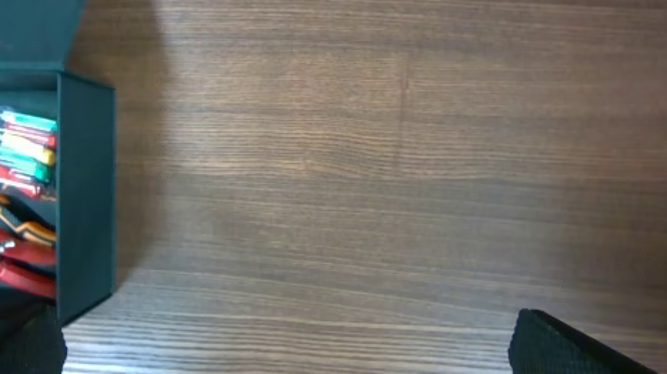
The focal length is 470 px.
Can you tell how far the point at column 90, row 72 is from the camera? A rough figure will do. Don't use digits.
Thirty-seven centimetres.
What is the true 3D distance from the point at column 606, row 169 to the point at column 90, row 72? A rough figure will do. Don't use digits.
Forty-three centimetres.
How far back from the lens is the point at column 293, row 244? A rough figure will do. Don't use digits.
Thirty-eight centimetres.
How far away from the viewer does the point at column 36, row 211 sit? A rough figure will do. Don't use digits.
Thirty-eight centimetres.
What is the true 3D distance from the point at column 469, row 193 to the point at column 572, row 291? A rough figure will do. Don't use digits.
Eleven centimetres.
